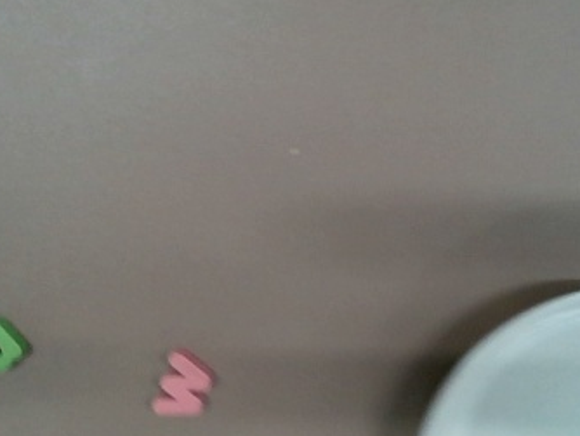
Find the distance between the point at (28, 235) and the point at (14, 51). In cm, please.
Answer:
8.8 cm
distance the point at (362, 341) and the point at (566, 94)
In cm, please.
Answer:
15.4 cm
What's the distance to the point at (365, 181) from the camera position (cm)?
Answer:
32.8 cm
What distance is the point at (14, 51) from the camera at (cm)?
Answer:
32.0 cm
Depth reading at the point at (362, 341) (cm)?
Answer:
34.2 cm
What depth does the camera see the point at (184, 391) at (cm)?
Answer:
34.4 cm
